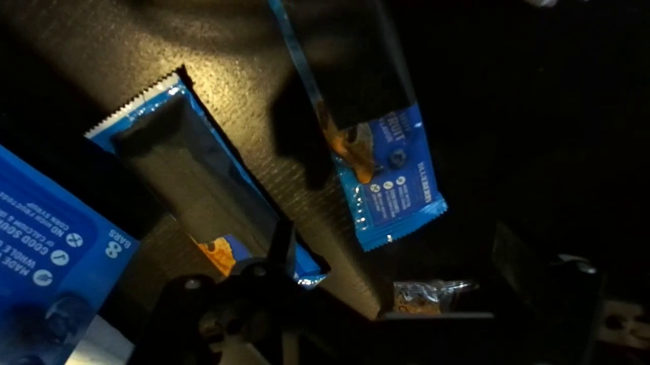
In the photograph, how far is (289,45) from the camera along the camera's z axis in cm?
15.4

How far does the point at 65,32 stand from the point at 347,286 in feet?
0.625

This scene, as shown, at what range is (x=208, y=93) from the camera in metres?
0.164

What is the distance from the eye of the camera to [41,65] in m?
0.153

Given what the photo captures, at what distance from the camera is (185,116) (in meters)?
0.164

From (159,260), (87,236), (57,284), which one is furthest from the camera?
(159,260)

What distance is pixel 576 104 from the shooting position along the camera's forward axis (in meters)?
0.177

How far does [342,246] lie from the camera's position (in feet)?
0.706

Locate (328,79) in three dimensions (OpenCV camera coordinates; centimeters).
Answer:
(0.1, -4.5, 16.1)

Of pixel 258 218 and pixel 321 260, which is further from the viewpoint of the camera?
pixel 321 260

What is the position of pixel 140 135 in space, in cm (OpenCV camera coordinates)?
(-8.3, -2.2, 16.5)

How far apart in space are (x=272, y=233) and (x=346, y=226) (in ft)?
0.136

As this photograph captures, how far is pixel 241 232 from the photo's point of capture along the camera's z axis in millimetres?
188

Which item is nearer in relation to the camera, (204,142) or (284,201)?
(204,142)

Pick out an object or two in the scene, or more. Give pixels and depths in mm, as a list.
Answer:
- crinkled gold wrapper [418,302]: 228 mm

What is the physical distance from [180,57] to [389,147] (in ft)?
0.324

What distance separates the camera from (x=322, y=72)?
0.523 ft
